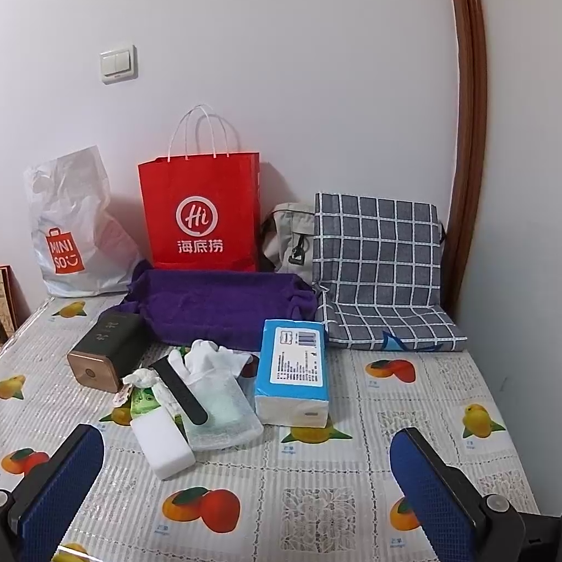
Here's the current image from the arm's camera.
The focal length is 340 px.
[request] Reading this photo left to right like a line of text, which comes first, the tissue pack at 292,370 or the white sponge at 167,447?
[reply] The white sponge
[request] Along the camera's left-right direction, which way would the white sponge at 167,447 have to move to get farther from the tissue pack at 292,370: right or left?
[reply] Left
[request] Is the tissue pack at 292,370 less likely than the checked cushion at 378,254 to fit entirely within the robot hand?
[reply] No
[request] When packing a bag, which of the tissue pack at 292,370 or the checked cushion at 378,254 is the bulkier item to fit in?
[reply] The checked cushion
